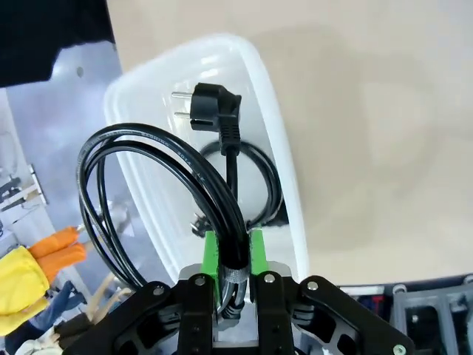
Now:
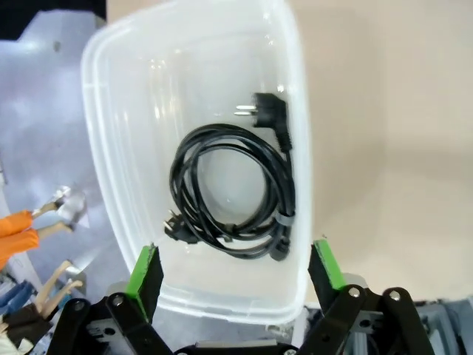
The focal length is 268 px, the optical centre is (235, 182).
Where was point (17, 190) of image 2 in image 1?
[59, 208]
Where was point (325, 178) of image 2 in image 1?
[320, 173]
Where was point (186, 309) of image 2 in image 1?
hidden
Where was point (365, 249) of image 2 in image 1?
[367, 233]
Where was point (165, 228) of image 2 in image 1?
[193, 229]
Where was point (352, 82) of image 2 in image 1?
[331, 87]
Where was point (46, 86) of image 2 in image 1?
[76, 109]
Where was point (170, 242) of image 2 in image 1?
[197, 240]
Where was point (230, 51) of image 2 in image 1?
[224, 76]
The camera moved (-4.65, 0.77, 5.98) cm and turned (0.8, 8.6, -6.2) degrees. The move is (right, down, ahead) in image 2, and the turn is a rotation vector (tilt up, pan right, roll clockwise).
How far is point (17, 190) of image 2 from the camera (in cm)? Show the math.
Same point in image 1: (59, 208)
Lens distortion: too large to triangulate
Depth ≈ 201.4 cm
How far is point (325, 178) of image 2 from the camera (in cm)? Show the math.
Same point in image 1: (320, 173)
Lens distortion: small
With the camera's turn undone = (320, 173) rotated by (-0.8, -8.6, 6.2) degrees = (278, 184)
Shift in x = 278 − 325 = -47 px
Pixels from centre = 278 − 235 = 43 px
Depth = (focal length × move right − pixels from centre × move ahead) / shift = (268 × (-4.65) − 43 × 5.98) / (-47) = (-1246.2 − 257.14) / (-47) = -1503.34 / (-47) = 32.0 cm
